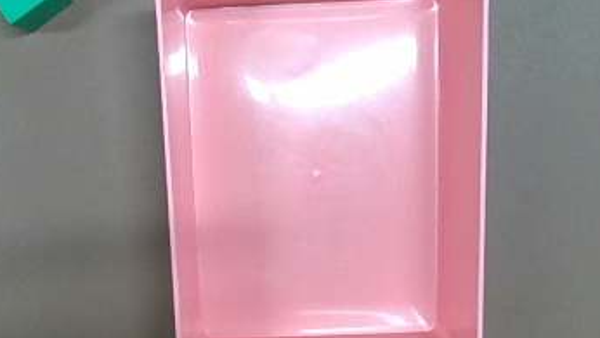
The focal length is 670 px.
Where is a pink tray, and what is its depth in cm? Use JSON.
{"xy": [325, 85], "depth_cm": 58.5}
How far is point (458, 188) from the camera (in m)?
0.55
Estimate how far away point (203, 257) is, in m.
0.62
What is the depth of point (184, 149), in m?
0.57
